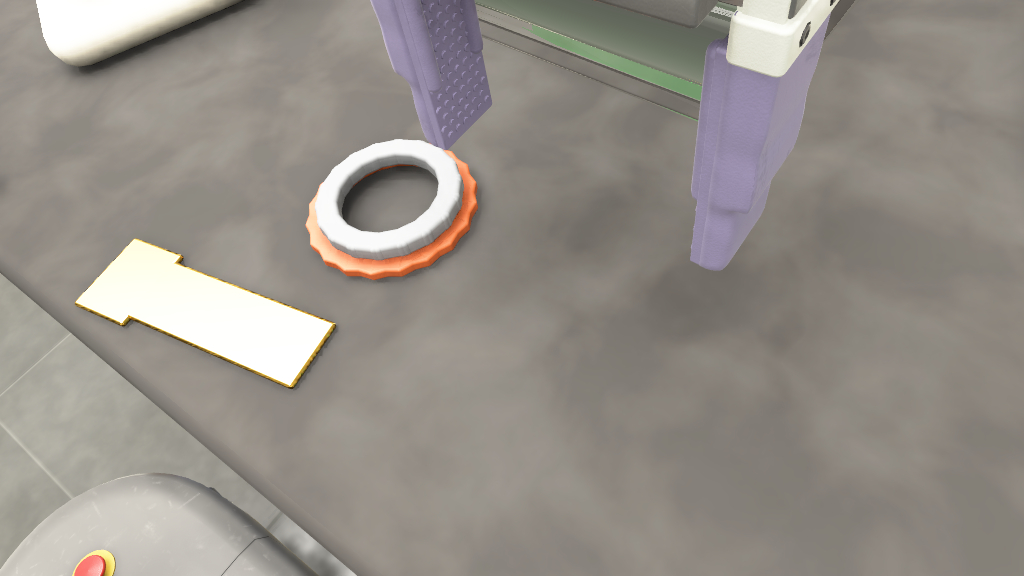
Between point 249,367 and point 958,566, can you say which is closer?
point 958,566

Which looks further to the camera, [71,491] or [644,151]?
[71,491]

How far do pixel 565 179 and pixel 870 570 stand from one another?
0.582 ft

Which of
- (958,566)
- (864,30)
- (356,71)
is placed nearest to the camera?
(958,566)

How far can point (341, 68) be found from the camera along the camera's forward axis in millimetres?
361

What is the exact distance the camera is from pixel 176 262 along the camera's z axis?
295 mm

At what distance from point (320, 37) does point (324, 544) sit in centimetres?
27.3

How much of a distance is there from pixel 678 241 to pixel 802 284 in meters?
0.047

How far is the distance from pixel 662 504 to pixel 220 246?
211 mm

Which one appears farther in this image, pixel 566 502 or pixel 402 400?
pixel 402 400

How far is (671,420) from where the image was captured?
0.225 m

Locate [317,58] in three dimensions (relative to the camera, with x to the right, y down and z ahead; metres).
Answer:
(-0.104, -0.122, 0.370)

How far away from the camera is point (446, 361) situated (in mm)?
250

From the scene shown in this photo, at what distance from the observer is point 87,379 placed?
1226 mm

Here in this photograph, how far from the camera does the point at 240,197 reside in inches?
12.45

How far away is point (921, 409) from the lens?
0.215 metres

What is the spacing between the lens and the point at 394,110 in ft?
1.101

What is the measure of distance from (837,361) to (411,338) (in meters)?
0.148

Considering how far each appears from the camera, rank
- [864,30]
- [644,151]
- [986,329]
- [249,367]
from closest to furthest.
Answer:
1. [986,329]
2. [249,367]
3. [644,151]
4. [864,30]

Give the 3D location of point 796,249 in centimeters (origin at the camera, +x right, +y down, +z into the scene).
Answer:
(10.5, -1.4, 25.6)

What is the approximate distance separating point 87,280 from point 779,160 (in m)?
0.282

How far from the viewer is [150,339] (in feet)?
0.906

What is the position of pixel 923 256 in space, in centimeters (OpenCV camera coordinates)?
(14.6, -1.1, 24.6)
